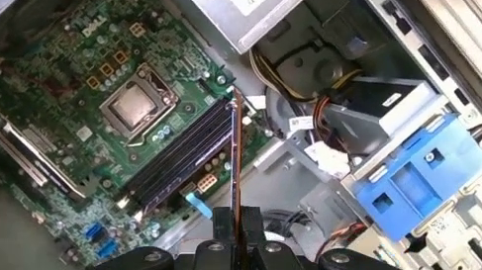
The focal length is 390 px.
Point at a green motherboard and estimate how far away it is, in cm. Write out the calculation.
Pixel: (120, 77)
Opposite edges: (13, 192), (190, 33)
Apparent span = sqrt((190 - 13)^2 + (192 - 33)^2) = 238 px
Real span: about 24.3 cm
Depth = focal length * real span / apparent span = 390 * 24.3 / 238 = 39.8 cm
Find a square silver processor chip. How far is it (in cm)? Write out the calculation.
Pixel: (144, 99)
Opposite edges: (115, 129), (162, 81)
Apparent span = sqrt((162 - 115)^2 + (129 - 81)^2) = 67 px
Real span: about 6.7 cm
Depth = focal length * real span / apparent span = 390 * 6.7 / 67 = 39.0 cm
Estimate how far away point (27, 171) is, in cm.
38.3
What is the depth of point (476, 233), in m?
0.26
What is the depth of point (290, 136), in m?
0.41
